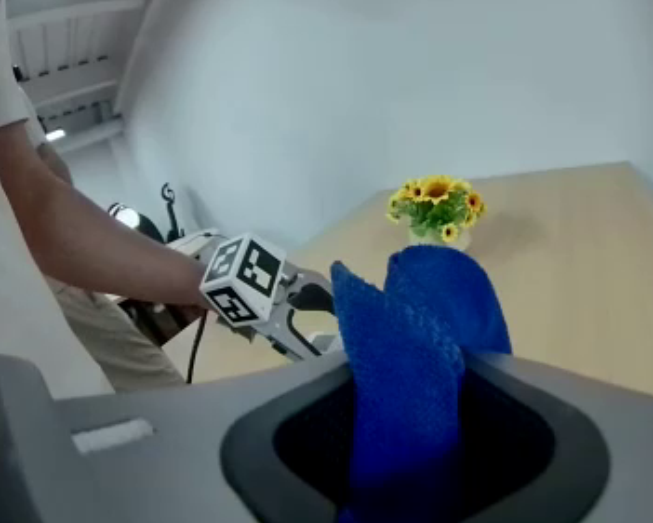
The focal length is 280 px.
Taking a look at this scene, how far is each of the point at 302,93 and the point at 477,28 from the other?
849mm

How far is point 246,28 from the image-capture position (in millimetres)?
1248

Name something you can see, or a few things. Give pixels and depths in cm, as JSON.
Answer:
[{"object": "fuzzy blue cloth", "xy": [413, 348], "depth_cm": 8.9}]

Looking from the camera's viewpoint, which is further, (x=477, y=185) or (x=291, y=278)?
(x=477, y=185)

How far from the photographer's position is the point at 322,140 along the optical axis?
1.281 meters

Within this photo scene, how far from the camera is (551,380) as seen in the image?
63 mm

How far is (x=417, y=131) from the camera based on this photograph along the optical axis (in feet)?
3.015

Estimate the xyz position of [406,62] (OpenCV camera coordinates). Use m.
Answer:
(0.235, -0.689, 0.799)

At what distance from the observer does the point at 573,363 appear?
0.223m

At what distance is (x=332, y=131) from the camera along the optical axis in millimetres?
1211

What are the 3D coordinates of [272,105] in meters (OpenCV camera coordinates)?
(-0.325, -0.799, 1.399)

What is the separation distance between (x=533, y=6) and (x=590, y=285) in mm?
787

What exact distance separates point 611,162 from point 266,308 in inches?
37.61

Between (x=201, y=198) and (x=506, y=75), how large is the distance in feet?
8.859

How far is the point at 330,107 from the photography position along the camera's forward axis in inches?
45.12

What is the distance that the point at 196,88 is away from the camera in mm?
1866

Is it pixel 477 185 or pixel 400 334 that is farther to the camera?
pixel 477 185
